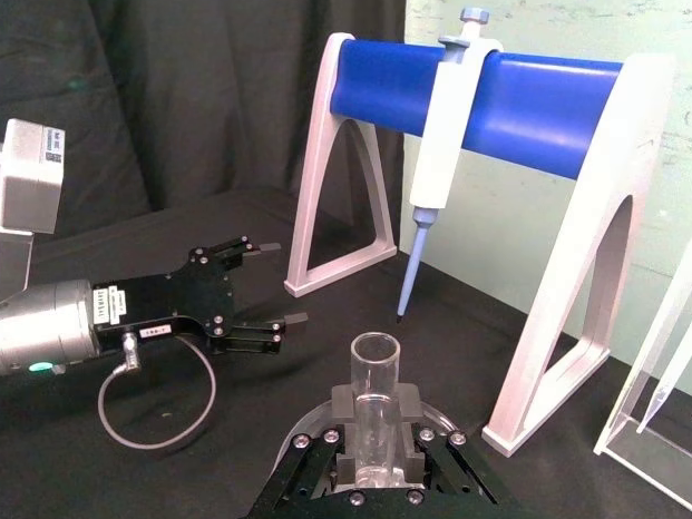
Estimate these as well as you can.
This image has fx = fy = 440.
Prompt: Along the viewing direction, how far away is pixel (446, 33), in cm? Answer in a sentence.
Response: I'd say 75.7 cm.

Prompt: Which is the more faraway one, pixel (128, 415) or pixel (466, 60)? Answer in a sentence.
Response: Pixel (128, 415) is the more distant one.

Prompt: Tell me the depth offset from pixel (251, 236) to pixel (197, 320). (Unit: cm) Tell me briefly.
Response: About -33.5 cm.

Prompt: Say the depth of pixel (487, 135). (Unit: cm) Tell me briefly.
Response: About 31.5 cm.

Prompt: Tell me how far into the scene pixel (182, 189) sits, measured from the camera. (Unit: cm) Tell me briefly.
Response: Estimated at 74.8 cm.

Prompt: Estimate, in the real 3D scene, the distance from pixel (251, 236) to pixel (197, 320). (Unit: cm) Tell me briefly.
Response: Just about 34.6 cm.

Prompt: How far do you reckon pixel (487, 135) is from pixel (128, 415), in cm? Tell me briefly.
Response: Approximately 36.6 cm.

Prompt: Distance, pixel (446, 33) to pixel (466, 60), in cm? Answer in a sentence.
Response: I'd say 53.6 cm.

